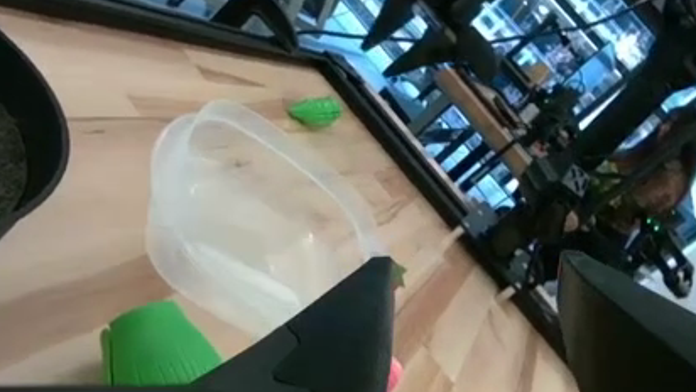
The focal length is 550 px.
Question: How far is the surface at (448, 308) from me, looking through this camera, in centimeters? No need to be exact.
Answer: Roughly 58 centimeters.

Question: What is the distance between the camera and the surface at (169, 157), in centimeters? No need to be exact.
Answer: Roughly 33 centimeters.

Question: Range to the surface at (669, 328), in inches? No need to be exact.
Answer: Roughly 3 inches.

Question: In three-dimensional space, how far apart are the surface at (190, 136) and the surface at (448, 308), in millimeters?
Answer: Roughly 337 millimeters.

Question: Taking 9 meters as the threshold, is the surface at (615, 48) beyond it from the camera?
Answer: No.

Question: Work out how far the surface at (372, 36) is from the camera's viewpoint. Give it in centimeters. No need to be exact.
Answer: Roughly 59 centimeters.

